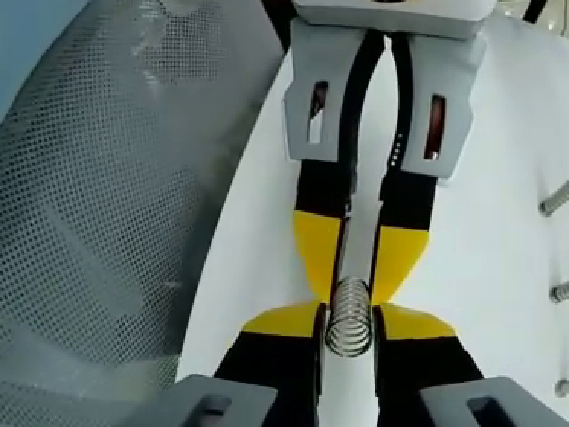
What distance separates point x=80, y=38 from point x=523, y=162? (in metres) Approx. 0.409 metres.
So is point x=366, y=14 further from the camera than 0.07 metres, would you say? Return a boolean. True
please estimate depth for point x=523, y=162
(in metres) Approx. 0.264 metres.
